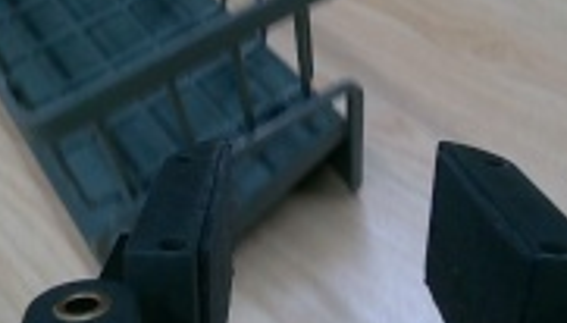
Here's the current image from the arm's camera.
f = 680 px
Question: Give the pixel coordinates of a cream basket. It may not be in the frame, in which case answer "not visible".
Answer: not visible

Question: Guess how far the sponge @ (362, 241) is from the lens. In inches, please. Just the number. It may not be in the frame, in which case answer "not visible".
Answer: not visible

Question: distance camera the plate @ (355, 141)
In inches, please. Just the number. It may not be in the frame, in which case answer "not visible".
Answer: not visible

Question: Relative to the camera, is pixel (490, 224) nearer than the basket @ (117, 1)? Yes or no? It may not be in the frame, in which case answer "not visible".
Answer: Yes.

